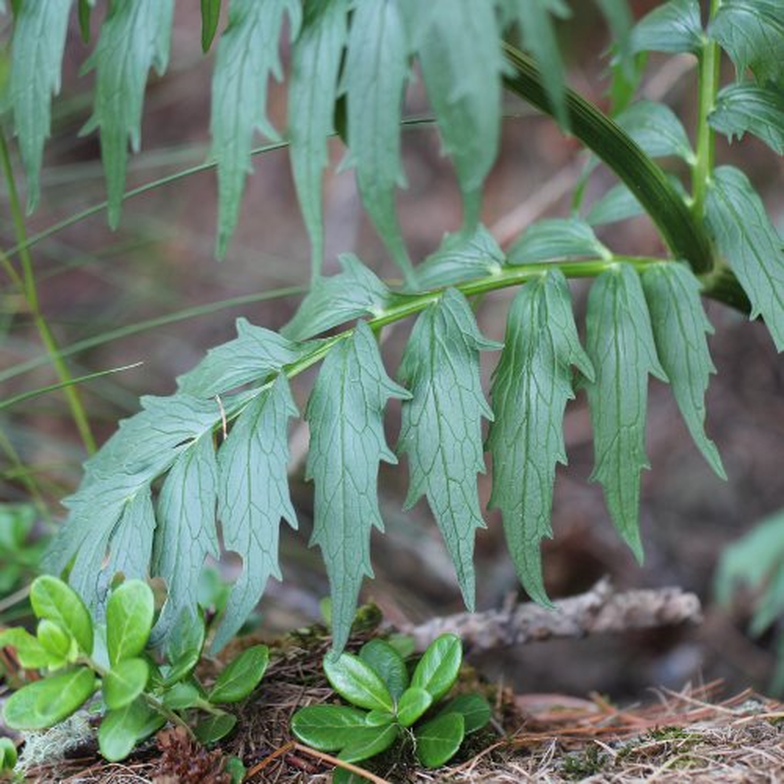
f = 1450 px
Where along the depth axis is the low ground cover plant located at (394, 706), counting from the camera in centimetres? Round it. 26
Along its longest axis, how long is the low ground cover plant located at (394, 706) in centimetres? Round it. 3
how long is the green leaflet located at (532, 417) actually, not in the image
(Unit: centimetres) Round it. 6
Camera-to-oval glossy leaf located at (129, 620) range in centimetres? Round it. 25
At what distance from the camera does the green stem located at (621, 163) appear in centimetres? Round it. 28
